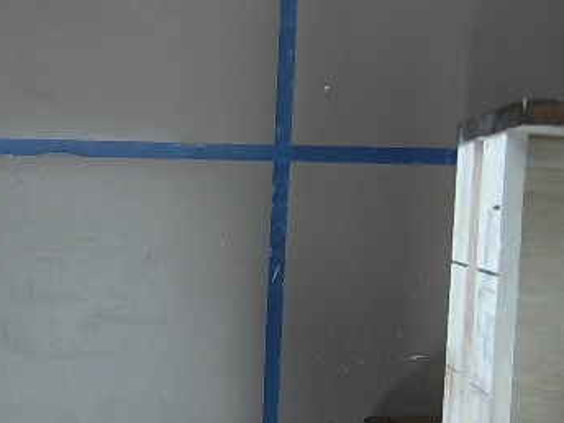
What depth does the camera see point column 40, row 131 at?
~45.0 cm
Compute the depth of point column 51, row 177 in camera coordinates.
~45.3 cm
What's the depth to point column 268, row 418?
~48.2 cm
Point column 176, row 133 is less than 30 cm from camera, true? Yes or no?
no
